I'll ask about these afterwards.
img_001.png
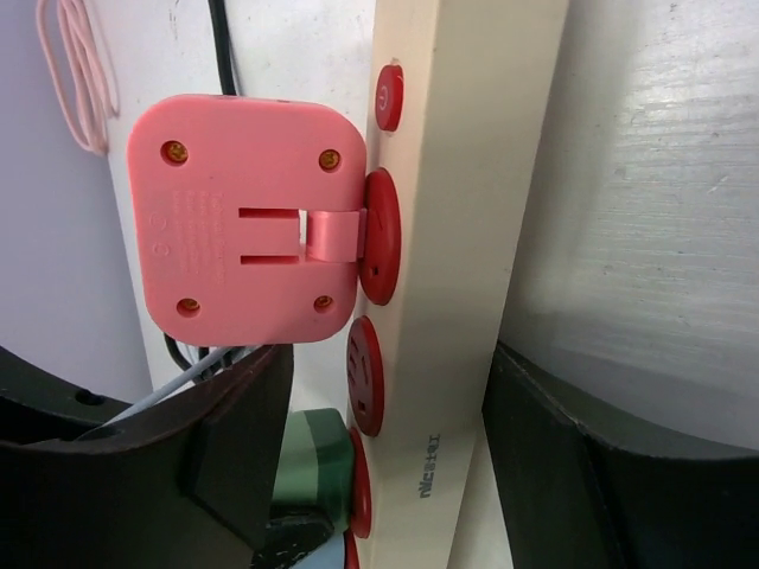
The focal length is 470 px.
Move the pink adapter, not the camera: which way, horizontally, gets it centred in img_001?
right
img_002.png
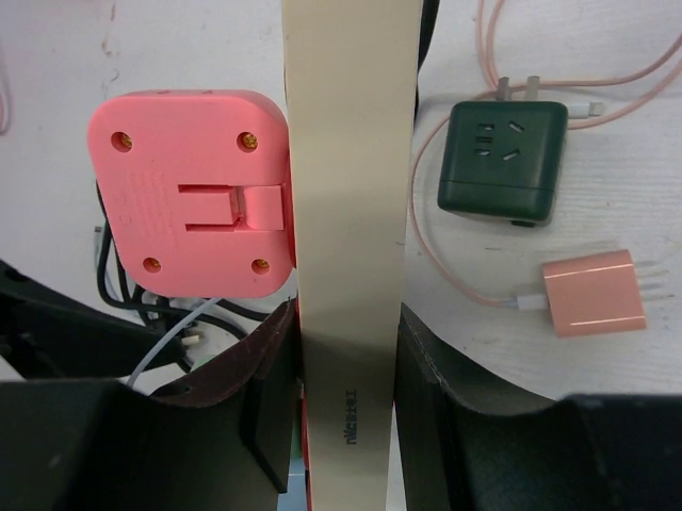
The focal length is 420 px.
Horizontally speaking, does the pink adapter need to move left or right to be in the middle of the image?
right
